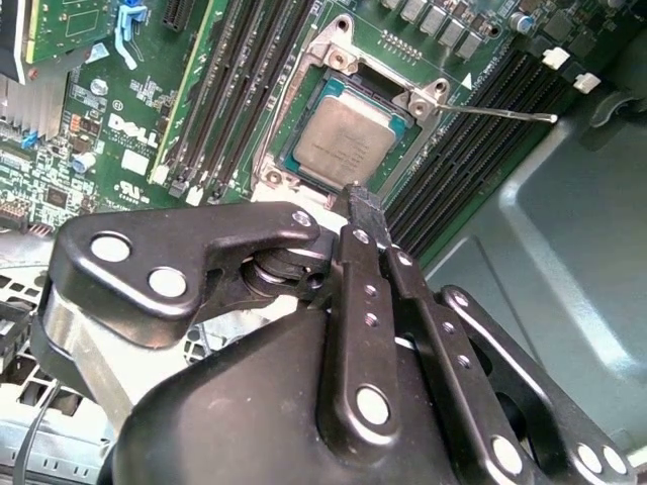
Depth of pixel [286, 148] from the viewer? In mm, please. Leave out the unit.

212

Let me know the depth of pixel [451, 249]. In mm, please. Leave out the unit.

245

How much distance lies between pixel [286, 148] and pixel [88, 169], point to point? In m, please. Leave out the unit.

0.114

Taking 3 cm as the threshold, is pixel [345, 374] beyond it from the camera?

Yes

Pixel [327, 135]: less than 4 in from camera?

No

